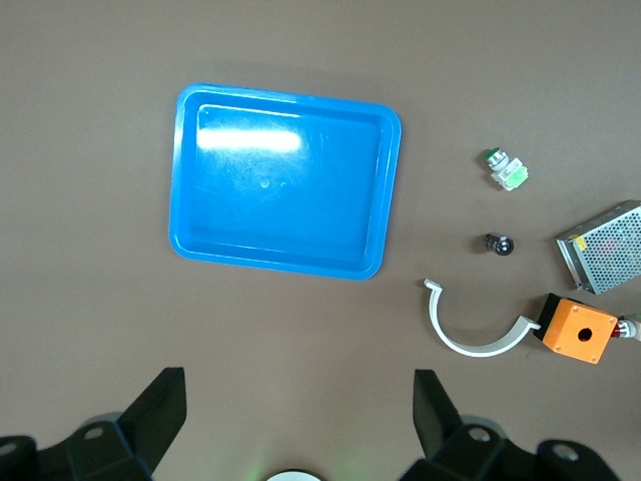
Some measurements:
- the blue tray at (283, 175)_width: 13.0in
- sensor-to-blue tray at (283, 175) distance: 23.8in
